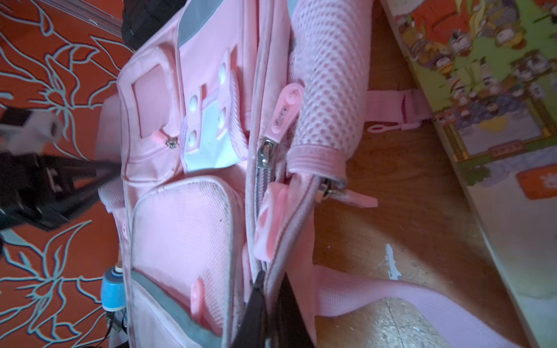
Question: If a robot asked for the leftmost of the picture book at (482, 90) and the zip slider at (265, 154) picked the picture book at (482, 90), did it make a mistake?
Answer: yes

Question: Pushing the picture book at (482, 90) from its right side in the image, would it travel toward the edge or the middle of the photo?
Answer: the middle

